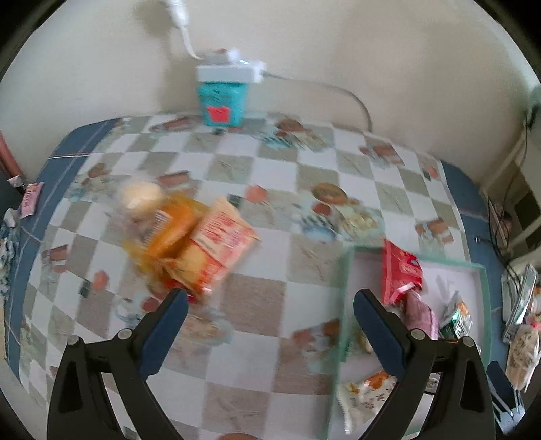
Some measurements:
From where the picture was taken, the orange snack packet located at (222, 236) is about 8.3 inches away.
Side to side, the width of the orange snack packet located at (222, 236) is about 2.1 inches.
